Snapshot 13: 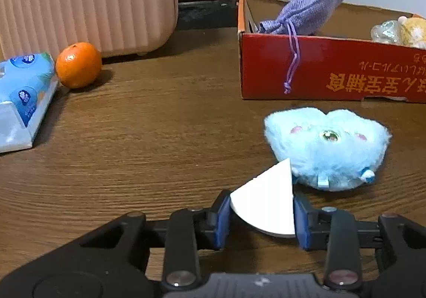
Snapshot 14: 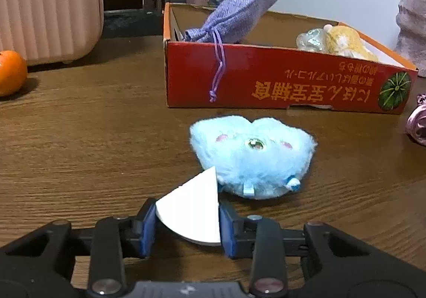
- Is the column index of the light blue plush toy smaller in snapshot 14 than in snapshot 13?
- Yes.
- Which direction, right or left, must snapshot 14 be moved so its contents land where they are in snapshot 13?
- Right.
